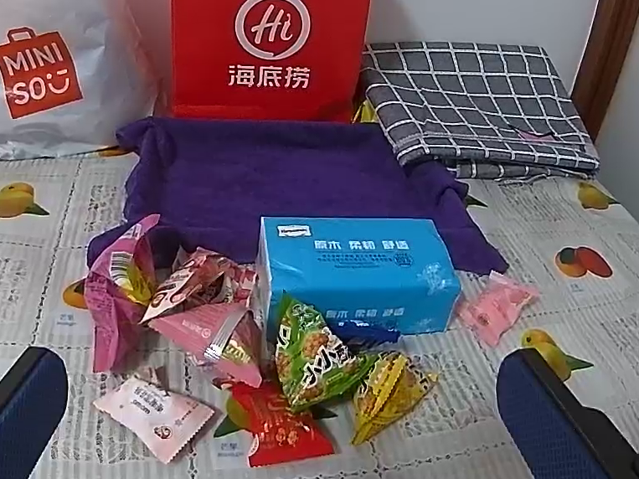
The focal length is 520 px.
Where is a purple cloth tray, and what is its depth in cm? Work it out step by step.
Pixel: (283, 176)
Endpoints: (125, 191), (468, 200)
Size in pixels = sqrt((468 - 125)^2 + (200 - 191)^2) = 343 px
Real size: about 35.8 cm
Depth = focal length * real size / size in pixels = 520 * 35.8 / 343 = 54.3 cm
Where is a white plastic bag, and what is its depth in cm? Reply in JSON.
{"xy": [33, 59], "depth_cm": 50.7}
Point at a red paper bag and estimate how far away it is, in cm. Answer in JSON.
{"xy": [271, 16], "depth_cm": 55.6}
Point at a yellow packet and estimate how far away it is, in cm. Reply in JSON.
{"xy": [388, 390], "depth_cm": 31.7}
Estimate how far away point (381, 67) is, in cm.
69.7
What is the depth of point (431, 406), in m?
0.358
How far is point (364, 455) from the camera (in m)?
0.323
